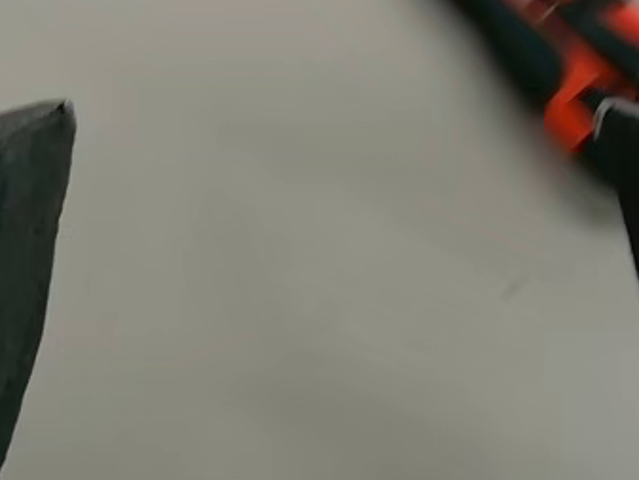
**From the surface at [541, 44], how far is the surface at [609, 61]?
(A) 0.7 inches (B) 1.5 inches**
(A) 0.7 inches

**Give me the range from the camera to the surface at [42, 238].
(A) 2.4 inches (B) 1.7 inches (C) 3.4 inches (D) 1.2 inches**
(C) 3.4 inches

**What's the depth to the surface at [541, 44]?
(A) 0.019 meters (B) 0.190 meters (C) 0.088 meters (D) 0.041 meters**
(B) 0.190 meters

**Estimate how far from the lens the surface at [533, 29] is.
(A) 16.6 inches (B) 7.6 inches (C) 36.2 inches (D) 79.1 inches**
(B) 7.6 inches

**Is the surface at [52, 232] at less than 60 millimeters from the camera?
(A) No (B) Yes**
(A) No

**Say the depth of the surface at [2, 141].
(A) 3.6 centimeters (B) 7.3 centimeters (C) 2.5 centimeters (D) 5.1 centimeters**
(B) 7.3 centimeters

